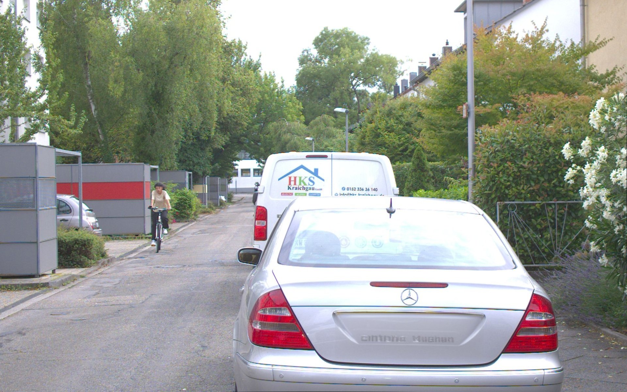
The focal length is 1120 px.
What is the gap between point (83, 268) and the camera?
2204 centimetres

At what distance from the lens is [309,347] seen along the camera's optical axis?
17.9 ft

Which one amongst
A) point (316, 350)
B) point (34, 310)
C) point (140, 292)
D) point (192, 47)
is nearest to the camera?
point (316, 350)

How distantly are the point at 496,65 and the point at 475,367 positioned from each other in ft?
47.3

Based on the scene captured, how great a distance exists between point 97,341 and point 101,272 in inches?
400

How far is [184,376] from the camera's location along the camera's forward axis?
909 cm

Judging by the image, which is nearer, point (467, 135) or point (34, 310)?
point (34, 310)

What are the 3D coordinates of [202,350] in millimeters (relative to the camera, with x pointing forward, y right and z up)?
(10393, -1012, -1459)

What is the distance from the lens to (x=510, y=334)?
5471 mm

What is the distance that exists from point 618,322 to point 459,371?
5.45 metres

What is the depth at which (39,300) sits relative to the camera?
52.2ft

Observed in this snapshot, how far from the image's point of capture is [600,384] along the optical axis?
26.8ft

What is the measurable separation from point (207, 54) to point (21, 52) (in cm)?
2562

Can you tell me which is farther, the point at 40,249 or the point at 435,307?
the point at 40,249

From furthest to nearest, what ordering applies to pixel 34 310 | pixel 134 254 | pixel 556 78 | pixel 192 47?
pixel 192 47, pixel 134 254, pixel 556 78, pixel 34 310

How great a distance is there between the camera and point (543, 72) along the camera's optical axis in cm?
1832

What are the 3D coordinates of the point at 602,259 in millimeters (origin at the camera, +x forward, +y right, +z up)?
(12408, 3232, -745)

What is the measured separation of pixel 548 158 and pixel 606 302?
15.3 feet

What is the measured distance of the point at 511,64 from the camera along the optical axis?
18904 mm

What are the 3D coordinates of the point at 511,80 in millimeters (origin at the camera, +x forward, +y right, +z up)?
(19305, 3449, 1910)

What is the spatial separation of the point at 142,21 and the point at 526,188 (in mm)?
33809

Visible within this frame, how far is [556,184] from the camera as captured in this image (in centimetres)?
1502

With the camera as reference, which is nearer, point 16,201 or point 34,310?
point 34,310
